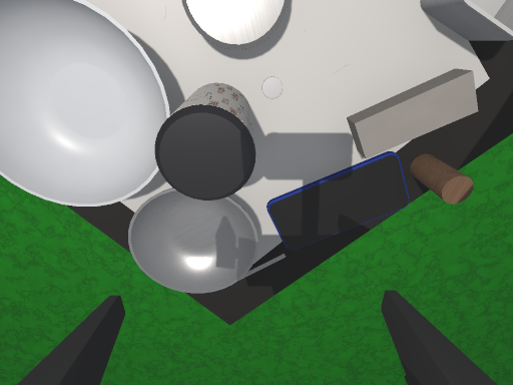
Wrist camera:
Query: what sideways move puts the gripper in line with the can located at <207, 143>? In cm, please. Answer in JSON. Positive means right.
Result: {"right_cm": -2.8}
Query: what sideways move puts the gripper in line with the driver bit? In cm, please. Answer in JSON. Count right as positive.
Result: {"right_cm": 1.4}
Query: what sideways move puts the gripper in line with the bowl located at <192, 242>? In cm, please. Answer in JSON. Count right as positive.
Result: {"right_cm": -7.3}
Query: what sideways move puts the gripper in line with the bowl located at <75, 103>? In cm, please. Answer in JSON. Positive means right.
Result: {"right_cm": -16.9}
